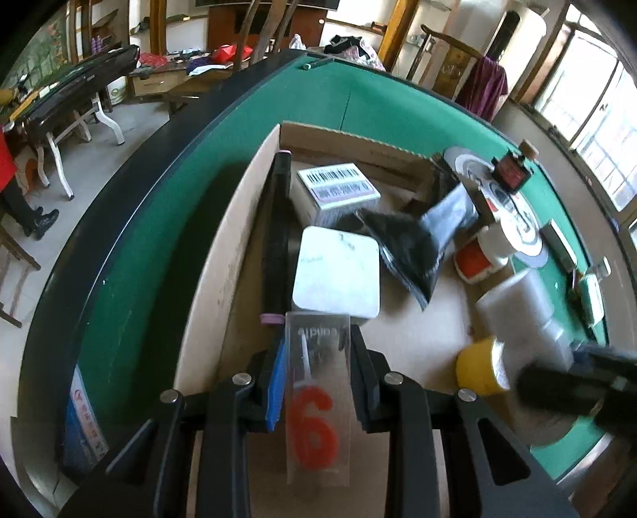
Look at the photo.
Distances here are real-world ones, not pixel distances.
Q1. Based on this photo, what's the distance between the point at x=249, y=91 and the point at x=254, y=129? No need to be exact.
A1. About 111 mm.

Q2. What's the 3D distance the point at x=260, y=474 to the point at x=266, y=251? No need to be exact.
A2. About 127 mm.

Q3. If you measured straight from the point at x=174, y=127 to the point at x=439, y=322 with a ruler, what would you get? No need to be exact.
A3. About 312 mm.

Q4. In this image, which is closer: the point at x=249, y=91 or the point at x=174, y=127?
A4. The point at x=174, y=127.

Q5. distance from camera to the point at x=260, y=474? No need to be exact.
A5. About 90 mm.

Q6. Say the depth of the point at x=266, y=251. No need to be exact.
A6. About 142 mm.

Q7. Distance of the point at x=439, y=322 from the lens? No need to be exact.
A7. About 152 mm.

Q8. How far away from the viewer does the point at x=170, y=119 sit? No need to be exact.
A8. About 211 mm.

